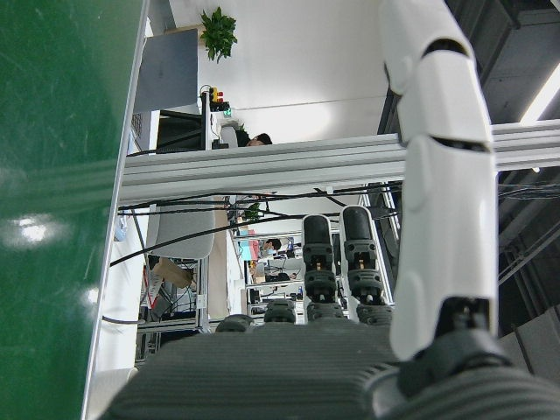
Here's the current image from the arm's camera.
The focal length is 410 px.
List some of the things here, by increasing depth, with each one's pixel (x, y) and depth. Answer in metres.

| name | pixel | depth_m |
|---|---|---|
| aluminum profile beam | [381, 157] | 0.531 |
| gray partition panel | [167, 79] | 1.199 |

